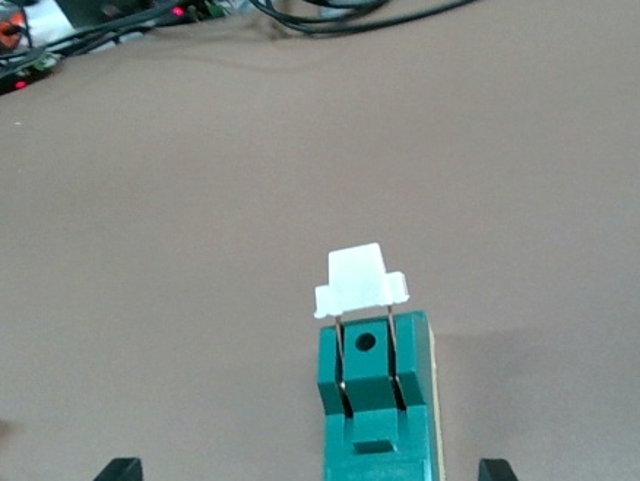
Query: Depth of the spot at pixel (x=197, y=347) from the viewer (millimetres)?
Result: ~318 mm
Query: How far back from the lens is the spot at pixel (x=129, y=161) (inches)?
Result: ~18.8 in
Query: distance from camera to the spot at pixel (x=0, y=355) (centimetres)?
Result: ~36.7 cm
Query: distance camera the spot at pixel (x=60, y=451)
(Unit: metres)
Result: ~0.301 m
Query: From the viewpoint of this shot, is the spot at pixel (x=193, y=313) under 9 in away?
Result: no
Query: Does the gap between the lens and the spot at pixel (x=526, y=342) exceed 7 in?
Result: yes
